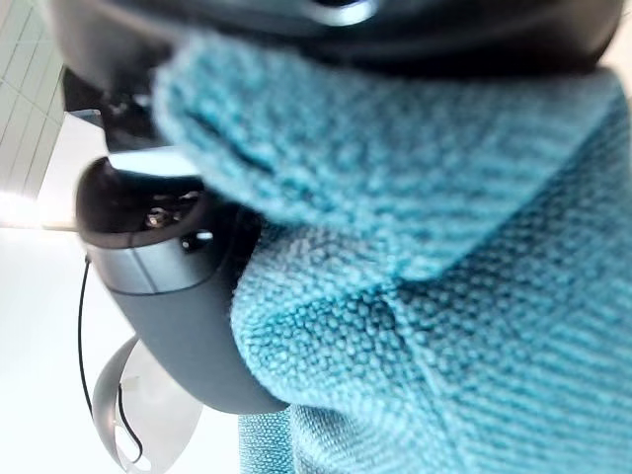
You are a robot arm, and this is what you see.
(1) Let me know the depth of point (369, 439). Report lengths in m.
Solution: 0.061 metres
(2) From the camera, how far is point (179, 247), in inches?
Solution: 2.1 inches
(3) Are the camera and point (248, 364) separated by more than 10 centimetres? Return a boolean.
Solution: false
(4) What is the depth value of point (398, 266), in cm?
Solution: 5.2 centimetres
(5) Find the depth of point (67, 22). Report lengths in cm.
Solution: 4.3 centimetres
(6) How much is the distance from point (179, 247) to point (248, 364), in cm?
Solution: 2.9 centimetres
